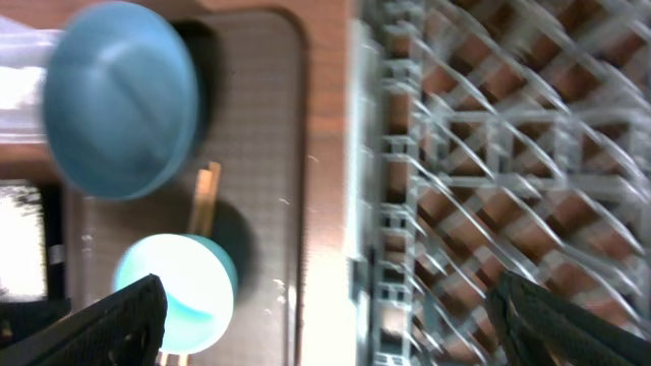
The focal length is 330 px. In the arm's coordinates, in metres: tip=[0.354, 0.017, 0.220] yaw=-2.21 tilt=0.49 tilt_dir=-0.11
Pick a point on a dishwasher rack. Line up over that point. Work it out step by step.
Dishwasher rack: pixel (500, 128)
Going straight down, the gripper lands at: (385, 218)
Offset right in the image ≈ 0.095 m
Offset up in the image ≈ 0.079 m
Image right, in the arm's axes = (cos(yaw), sin(yaw)) = (cos(-2.21), sin(-2.21)) = (-0.597, -0.803)
Image up, in the arm's axes = (-sin(yaw), cos(yaw)) = (0.803, -0.597)
Move = offset right × image right + offset up × image up = 0.095 × (-0.597, -0.803) + 0.079 × (0.803, -0.597) = (0.007, -0.123) m
Goal = tip + move = (0.354, 0.017) + (0.007, -0.123) = (0.361, -0.106) m
Distance to move = √(0.007² + (-0.123)²) = 0.123 m
Lined up before moving (within 0.02 m)? 0.123 ≥ 0.02, so no
